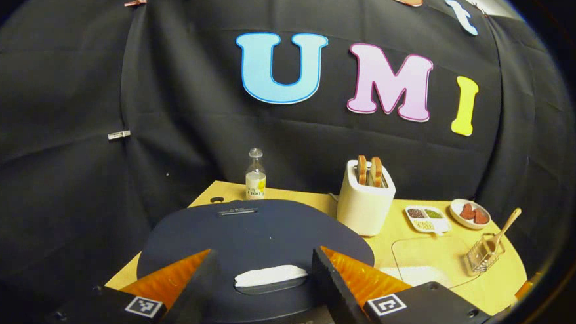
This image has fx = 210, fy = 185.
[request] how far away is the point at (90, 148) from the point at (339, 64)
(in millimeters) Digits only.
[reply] 999
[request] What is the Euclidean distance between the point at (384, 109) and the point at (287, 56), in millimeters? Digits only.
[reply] 426
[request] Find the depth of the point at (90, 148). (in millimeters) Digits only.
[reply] 514
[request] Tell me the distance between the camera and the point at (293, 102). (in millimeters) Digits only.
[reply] 723
